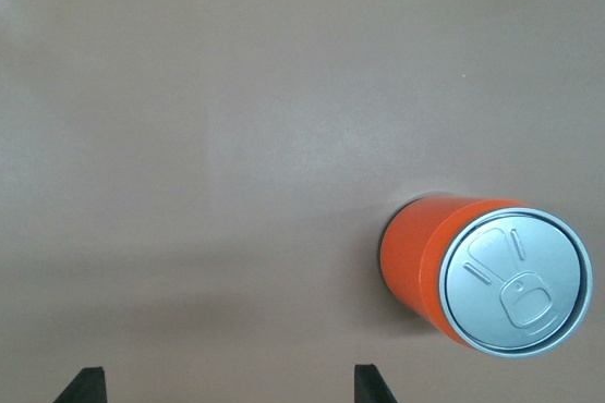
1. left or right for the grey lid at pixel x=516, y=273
right
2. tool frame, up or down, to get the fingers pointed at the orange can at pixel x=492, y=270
down
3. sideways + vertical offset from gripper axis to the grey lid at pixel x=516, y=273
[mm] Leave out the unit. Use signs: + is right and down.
(295, 35)
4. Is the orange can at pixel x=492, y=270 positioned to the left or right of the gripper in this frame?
right
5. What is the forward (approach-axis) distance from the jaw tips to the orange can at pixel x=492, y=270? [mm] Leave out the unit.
291
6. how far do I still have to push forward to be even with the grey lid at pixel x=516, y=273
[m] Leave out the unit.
0.290
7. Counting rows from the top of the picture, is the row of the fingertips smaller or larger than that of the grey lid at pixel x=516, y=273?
larger
